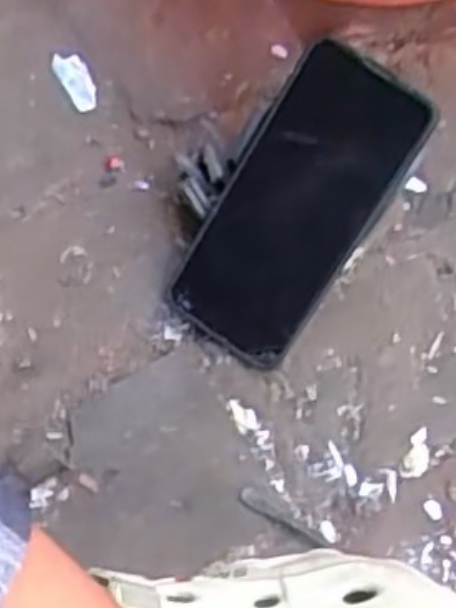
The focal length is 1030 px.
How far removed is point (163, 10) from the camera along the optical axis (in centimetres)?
63.9

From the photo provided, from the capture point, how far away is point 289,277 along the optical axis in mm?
533

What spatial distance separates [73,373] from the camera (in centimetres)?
56.4

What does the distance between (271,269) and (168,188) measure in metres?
0.097

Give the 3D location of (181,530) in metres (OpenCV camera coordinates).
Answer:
(-0.024, 0.117, 0.522)

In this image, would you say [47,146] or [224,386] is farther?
[47,146]

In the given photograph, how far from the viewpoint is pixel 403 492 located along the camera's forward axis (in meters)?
0.521

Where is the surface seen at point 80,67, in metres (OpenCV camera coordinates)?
(-0.085, -0.135, 0.628)

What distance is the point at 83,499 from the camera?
0.533 metres

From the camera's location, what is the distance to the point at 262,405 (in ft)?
1.792

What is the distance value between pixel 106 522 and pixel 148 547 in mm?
25

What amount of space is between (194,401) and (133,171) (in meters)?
0.145

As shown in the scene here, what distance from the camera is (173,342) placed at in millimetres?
567

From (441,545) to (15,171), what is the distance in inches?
12.62

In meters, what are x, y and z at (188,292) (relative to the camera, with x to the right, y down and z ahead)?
(-0.021, -0.006, 0.558)

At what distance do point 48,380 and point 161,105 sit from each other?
0.572 ft

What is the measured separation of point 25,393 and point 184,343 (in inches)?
3.57

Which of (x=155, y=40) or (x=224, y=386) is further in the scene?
(x=155, y=40)

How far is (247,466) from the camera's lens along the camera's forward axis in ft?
1.748

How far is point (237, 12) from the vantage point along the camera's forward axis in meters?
0.631
